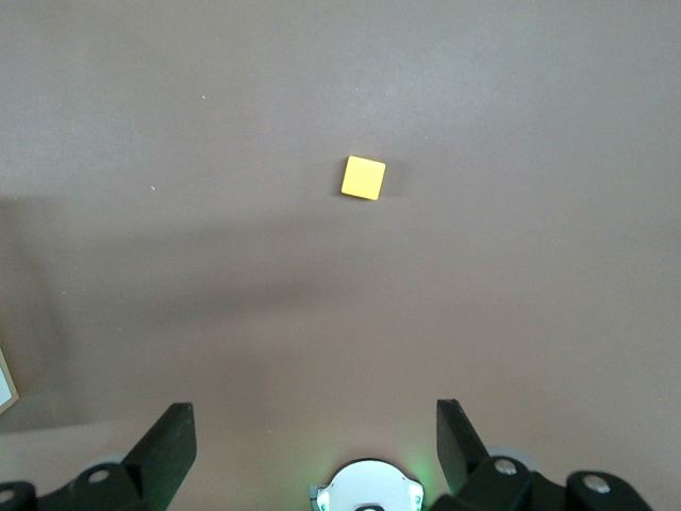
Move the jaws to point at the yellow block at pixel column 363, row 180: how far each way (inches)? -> right: 1.7 / up: 4.6
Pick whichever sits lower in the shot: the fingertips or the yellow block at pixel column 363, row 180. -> the fingertips
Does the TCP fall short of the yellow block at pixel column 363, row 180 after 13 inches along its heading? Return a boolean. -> true
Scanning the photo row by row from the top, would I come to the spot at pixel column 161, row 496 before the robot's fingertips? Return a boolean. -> false
